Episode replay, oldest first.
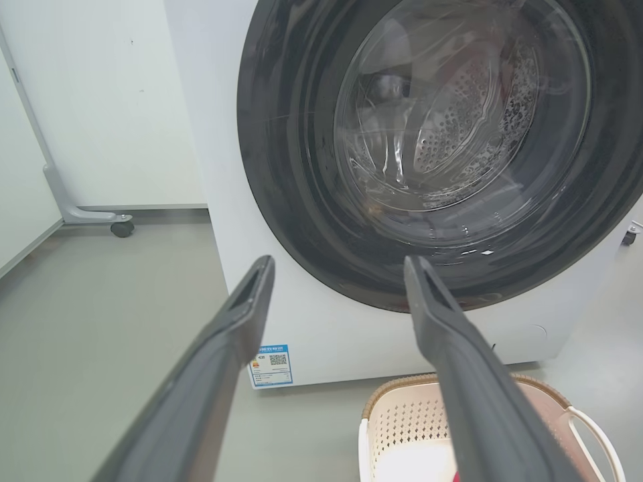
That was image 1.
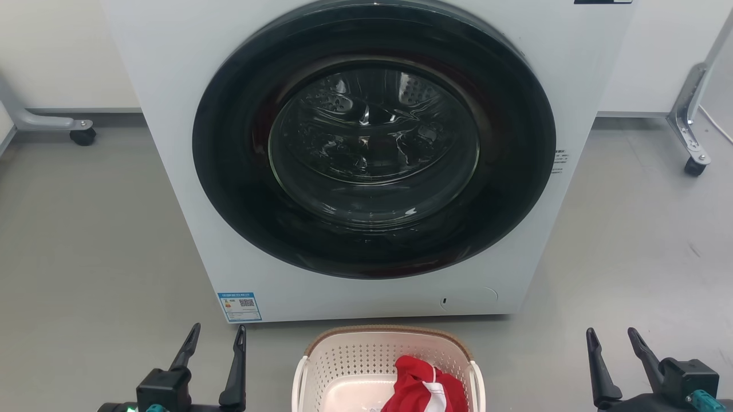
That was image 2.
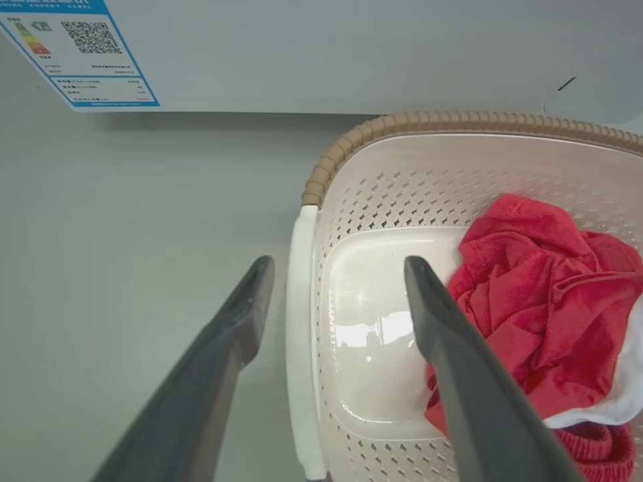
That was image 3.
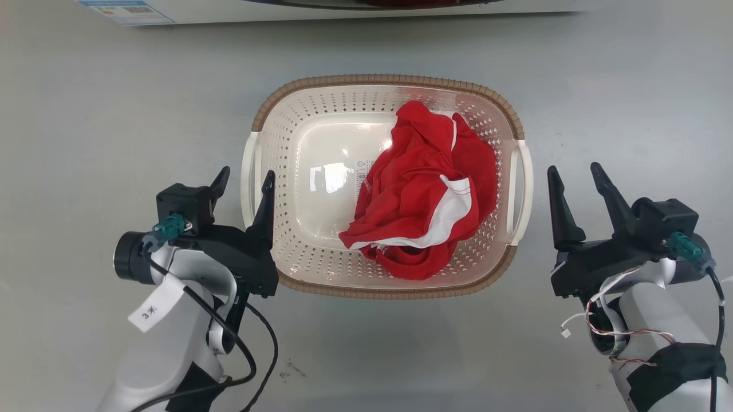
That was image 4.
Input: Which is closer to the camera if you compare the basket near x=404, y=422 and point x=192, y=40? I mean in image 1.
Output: point x=192, y=40
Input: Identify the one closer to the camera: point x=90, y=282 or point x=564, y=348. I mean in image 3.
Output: point x=564, y=348
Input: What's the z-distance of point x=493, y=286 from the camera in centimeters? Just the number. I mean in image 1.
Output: 44.9
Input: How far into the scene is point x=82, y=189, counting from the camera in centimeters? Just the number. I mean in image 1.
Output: 96.2
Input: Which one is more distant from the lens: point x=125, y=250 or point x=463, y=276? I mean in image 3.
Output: point x=125, y=250
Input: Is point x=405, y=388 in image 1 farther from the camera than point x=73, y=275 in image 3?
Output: yep
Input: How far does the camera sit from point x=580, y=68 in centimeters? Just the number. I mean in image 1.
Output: 34.6
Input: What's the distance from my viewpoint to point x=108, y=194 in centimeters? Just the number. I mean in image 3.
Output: 32.4
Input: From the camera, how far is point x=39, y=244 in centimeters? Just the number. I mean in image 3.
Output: 30.4
